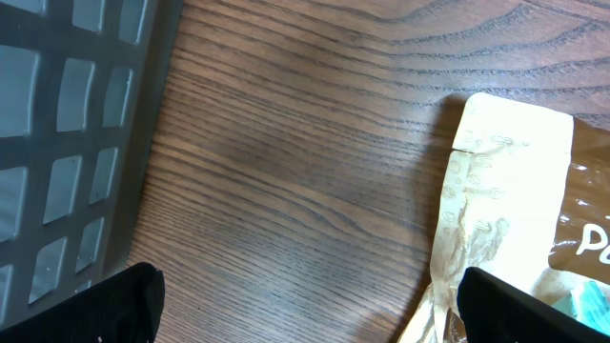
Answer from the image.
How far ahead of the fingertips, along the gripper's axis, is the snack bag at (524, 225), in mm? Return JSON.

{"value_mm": 29}

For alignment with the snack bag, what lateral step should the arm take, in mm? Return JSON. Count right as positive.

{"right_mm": 87}

